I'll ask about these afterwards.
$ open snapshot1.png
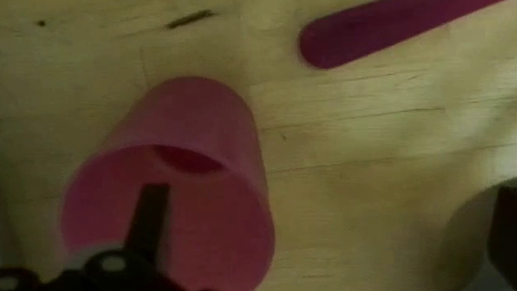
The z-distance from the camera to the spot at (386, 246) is 31 cm.
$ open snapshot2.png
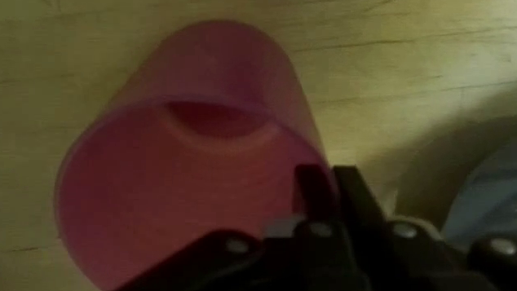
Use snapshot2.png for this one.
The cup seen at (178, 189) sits 22 cm from the camera.
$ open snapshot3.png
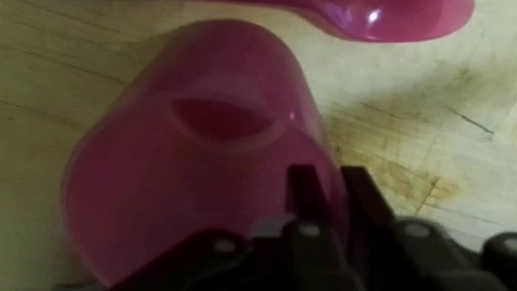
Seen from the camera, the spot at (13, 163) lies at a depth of 24 cm.
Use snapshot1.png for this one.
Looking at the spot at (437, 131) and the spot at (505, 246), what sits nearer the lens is the spot at (505, 246).
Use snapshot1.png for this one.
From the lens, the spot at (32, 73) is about 27 cm away.
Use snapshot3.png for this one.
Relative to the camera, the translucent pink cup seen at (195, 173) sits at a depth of 22 cm.
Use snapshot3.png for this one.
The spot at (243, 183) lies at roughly 22 cm from the camera.
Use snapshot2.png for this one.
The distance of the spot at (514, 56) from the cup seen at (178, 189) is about 14 cm.
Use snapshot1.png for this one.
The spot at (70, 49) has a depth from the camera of 26 cm.
